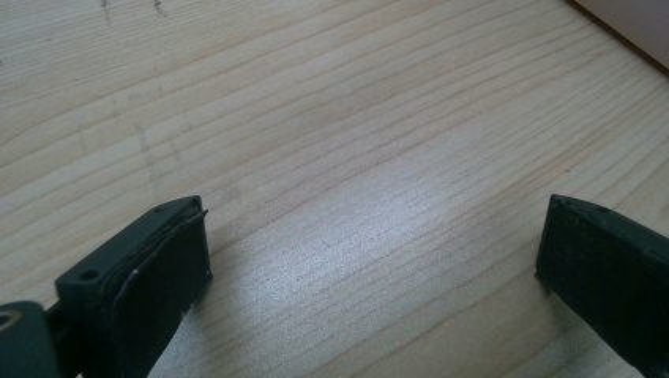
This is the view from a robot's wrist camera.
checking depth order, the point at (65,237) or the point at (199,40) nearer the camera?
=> point at (65,237)
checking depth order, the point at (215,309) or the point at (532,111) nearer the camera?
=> point at (215,309)
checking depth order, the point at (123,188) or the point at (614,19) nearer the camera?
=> point at (123,188)
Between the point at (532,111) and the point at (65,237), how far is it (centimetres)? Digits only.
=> 16.7
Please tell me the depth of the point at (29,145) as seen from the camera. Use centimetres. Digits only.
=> 12.2
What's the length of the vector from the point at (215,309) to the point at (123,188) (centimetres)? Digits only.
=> 5.3
